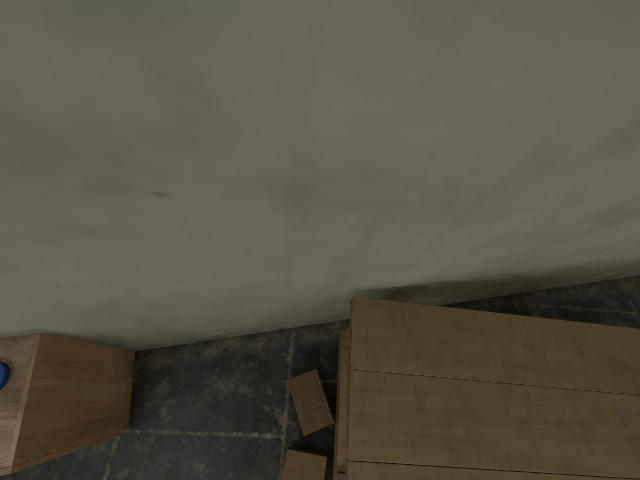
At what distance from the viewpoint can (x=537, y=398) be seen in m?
1.192

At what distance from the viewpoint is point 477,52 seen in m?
0.344

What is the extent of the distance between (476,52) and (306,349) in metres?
1.851

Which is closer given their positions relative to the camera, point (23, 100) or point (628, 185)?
point (23, 100)

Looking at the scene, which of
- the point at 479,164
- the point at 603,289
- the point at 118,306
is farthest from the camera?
the point at 603,289

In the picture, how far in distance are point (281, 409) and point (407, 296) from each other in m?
1.004

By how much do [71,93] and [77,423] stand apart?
4.875 ft

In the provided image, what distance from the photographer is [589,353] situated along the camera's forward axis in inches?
51.36

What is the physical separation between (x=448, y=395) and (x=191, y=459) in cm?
140.7

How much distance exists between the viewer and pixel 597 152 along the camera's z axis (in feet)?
1.937

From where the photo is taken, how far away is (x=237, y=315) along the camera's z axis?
137.1 cm

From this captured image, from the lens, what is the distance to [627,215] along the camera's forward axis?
0.989 m

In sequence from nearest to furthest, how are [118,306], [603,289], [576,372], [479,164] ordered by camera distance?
1. [479,164]
2. [118,306]
3. [576,372]
4. [603,289]

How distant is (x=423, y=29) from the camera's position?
1.013 ft

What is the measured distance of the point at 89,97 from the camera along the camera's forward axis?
12.41 inches

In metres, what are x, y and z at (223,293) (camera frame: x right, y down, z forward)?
(-0.335, 0.186, 1.026)

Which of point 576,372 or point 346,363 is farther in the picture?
point 346,363

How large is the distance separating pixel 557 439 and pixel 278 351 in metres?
1.403

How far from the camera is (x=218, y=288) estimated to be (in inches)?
38.10

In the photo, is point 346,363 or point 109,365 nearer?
point 109,365

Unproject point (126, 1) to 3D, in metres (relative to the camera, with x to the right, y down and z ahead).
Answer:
(-0.161, -0.199, 0.246)

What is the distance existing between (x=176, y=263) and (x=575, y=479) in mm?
1575

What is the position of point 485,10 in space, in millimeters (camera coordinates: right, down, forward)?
(169, -235, 302)
